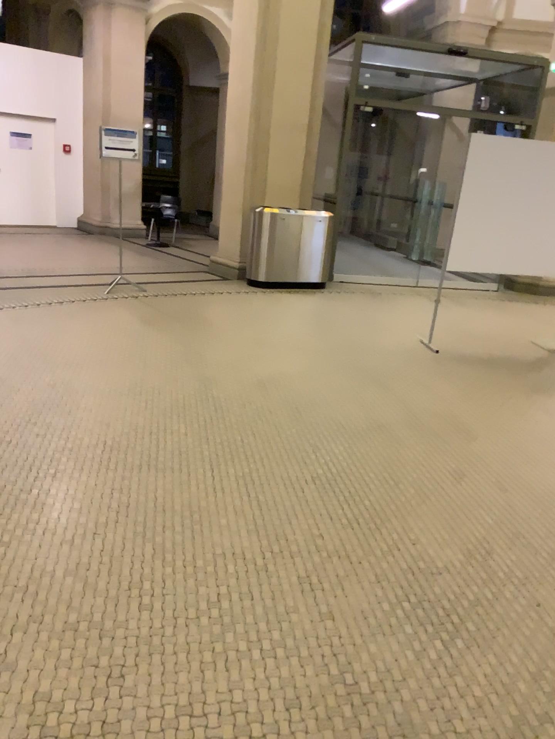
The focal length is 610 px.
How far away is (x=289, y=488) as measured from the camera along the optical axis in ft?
9.87

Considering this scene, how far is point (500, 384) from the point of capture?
16.0 feet

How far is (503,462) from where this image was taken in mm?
3527

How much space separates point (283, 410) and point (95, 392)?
1.22 meters

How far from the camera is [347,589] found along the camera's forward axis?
2.31 m

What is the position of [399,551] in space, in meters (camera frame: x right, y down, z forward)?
(0.52, 0.81, 2.58)

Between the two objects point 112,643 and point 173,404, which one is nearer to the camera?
point 112,643

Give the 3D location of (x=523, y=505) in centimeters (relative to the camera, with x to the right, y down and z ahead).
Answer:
(124, 72, 306)

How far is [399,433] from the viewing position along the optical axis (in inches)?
149

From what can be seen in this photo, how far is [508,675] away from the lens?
1979 mm

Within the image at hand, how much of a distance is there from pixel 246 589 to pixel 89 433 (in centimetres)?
151

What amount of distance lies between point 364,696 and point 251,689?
342 millimetres

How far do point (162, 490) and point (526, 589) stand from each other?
1.62m

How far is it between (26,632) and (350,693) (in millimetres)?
1037

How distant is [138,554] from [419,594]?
109 centimetres

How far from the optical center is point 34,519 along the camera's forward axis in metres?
2.53

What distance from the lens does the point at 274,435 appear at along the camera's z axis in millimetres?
3578

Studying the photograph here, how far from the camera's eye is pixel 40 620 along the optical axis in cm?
200

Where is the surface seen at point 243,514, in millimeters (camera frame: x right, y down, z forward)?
(-151, 686, 2742)
